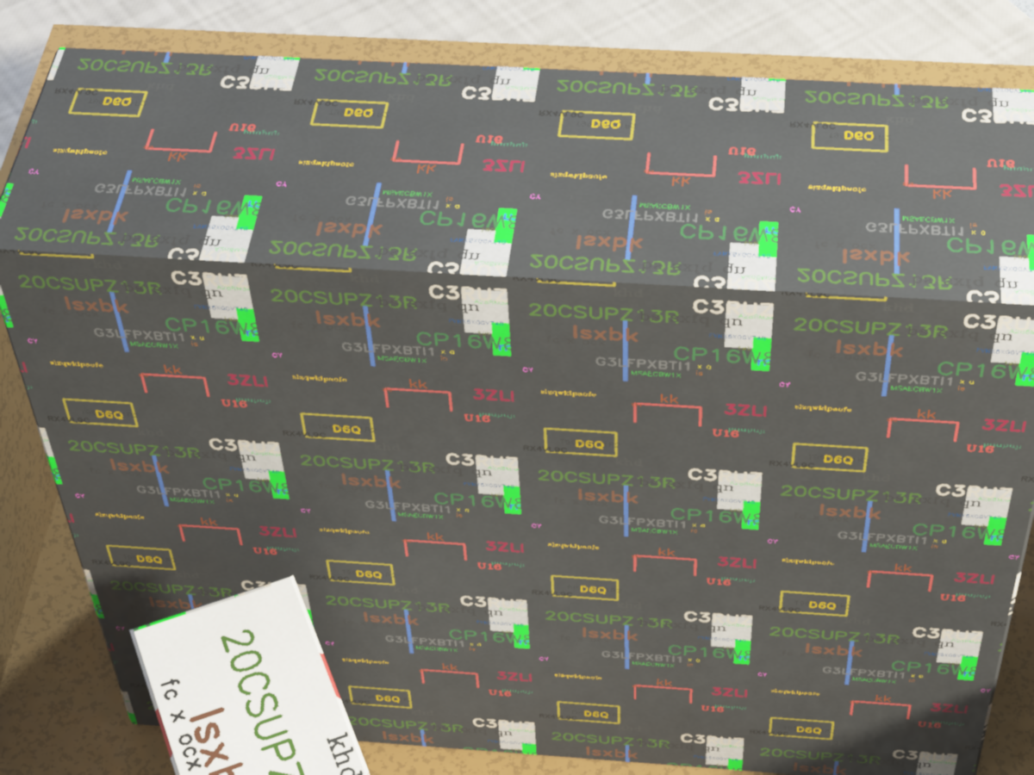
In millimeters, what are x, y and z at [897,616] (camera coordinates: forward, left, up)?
(481, -83, -50)

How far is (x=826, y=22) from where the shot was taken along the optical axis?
0.713 metres

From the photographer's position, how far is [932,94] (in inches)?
17.45

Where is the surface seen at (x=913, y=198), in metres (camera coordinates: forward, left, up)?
(0.424, -0.076, 0.036)

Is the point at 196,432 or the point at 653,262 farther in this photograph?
the point at 196,432

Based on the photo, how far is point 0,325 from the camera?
547mm

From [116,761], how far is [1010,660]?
0.737 ft

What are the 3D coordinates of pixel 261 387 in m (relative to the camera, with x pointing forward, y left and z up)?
(0.447, 0.052, 0.000)

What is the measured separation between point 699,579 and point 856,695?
55mm

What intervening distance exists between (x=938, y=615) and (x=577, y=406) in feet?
0.326

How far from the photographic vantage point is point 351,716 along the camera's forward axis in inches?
21.15

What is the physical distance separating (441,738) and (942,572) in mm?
139

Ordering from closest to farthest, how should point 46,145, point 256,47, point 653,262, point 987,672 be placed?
point 653,262 < point 46,145 < point 987,672 < point 256,47

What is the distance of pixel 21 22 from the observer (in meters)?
0.730

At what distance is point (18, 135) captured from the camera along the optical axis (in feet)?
1.926

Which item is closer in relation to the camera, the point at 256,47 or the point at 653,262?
the point at 653,262

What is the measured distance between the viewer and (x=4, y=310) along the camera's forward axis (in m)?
0.438

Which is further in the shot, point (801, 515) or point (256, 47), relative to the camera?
point (256, 47)

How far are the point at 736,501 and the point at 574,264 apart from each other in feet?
0.235

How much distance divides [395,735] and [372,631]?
0.145ft

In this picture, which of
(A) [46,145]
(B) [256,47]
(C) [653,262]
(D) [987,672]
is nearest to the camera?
(C) [653,262]

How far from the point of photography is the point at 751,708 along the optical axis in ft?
1.689

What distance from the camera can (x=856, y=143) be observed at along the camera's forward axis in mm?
435
